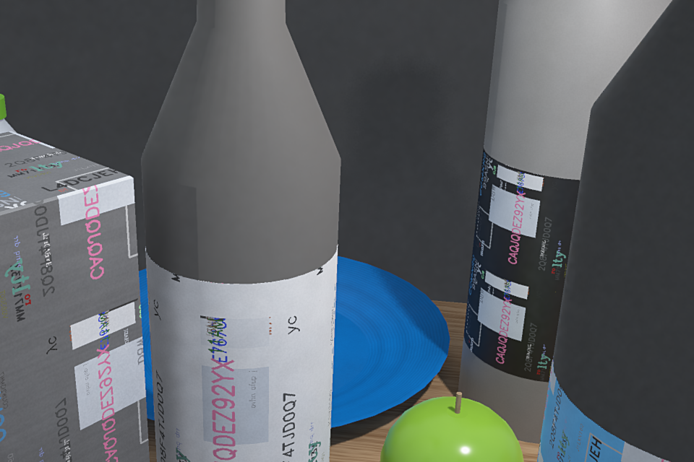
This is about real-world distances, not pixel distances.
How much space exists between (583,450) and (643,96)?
0.321ft

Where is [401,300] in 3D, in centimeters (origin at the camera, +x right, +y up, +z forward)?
(3.8, -4.8, 59.9)

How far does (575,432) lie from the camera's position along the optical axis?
0.241m

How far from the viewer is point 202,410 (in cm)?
33.5

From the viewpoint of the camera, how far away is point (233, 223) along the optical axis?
30.3 centimetres

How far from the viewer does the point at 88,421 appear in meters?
0.298

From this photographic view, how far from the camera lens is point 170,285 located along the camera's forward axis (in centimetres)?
32.1

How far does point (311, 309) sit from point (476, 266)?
169 mm

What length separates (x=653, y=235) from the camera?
0.205 meters

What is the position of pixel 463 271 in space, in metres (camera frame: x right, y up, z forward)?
(0.132, -0.046, 0.985)

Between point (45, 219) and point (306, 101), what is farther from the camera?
point (306, 101)

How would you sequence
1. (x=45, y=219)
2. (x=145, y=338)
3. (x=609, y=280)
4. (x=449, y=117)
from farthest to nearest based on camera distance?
(x=449, y=117), (x=145, y=338), (x=45, y=219), (x=609, y=280)

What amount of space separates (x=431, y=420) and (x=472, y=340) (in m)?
0.105

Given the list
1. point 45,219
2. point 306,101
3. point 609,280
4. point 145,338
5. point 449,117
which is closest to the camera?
point 609,280

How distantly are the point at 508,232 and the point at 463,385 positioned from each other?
0.358 feet

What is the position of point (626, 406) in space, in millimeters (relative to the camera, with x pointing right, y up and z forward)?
(72, -45, 223)

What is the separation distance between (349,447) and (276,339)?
167 millimetres

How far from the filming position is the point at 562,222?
1.411 feet

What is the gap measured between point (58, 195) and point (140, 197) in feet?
2.451

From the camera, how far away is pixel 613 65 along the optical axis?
1.310 feet

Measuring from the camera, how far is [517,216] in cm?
44.0

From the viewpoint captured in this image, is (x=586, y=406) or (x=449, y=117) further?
(x=449, y=117)

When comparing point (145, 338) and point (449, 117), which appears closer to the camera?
point (145, 338)
